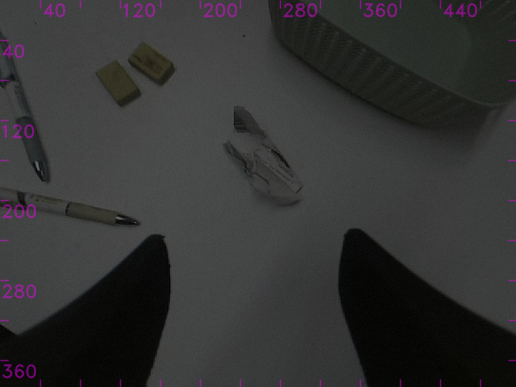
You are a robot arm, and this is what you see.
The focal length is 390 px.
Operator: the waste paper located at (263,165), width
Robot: Somewhere near 4 cm.
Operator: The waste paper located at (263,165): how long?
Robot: Around 8 cm long.
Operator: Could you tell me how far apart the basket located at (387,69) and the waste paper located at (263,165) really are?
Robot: It comes to 12 cm.
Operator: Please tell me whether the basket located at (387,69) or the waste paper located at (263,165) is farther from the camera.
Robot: The farther one is the waste paper.
